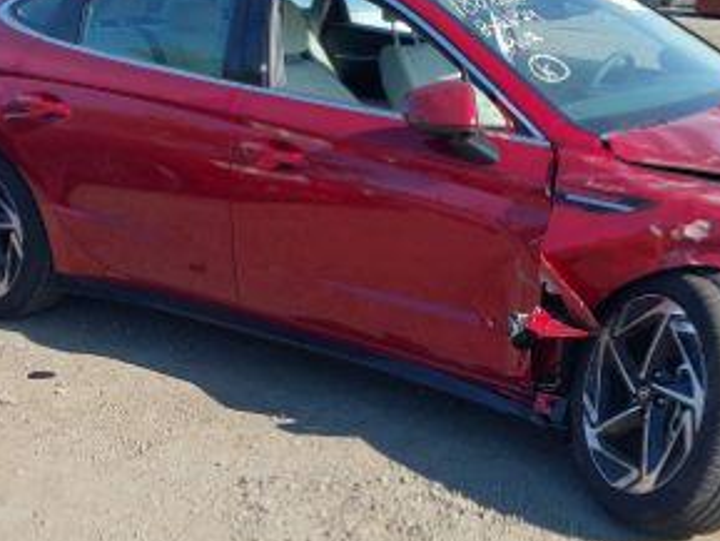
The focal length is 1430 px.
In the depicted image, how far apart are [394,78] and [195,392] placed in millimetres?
1261

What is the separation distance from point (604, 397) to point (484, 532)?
486 mm

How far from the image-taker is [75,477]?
14.2 ft

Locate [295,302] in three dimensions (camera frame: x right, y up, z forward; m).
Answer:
(-0.20, -0.10, 4.63)

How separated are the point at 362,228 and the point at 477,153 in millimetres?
470

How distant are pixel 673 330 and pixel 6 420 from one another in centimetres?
220

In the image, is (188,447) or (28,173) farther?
(28,173)

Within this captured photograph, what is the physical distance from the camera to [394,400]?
483 cm

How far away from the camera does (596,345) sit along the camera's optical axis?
12.9ft

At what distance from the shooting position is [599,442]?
3932mm

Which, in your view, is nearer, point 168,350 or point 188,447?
point 188,447

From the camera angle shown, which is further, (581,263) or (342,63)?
(342,63)

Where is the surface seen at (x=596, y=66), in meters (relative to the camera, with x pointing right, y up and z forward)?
(0.76, 0.66, 4.57)

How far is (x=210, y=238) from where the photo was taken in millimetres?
4804

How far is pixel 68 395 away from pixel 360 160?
1.33m

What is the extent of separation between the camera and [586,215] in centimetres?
390

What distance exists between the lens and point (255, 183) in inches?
182

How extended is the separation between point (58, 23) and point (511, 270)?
225 centimetres

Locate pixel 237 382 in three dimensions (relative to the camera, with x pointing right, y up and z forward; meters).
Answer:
(-0.41, -0.38, 4.99)

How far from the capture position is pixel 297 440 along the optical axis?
4.52 meters

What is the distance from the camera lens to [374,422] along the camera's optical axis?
464cm
